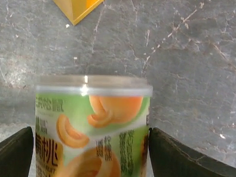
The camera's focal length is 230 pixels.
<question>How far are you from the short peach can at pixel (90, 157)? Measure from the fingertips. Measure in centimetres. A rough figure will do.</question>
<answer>I'd put it at 3 cm.</answer>
